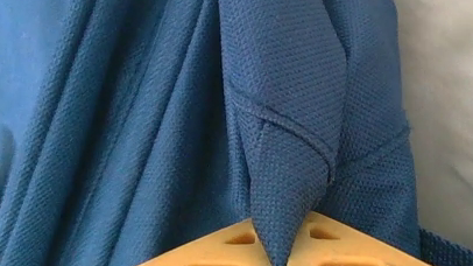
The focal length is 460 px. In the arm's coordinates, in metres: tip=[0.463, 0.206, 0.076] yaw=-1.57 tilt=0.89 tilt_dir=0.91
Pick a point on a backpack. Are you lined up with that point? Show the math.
Backpack: pixel (146, 86)
Spot straight below the gripper: (426, 197)
Offset right in the picture ≈ -0.043 m
Offset up in the picture ≈ 0.034 m
Picture right, in the arm's axes = (cos(yaw), sin(yaw)) = (cos(-1.57), sin(-1.57)) = (0.001, -1.000)
Picture up, in the arm's axes = (-sin(yaw), cos(yaw)) = (1.000, 0.001)
Move = offset right × picture right + offset up × picture up = -0.043 × (0.001, -1.000) + 0.034 × (1.000, 0.001) = (0.034, 0.043) m
New position = tip + move = (0.463, 0.206) + (0.034, 0.043) = (0.497, 0.249) m
Distance to move = √(0.034² + 0.043²) = 0.055 m
Lined up (within 0.02 m)? 0.055 ≥ 0.02, so no
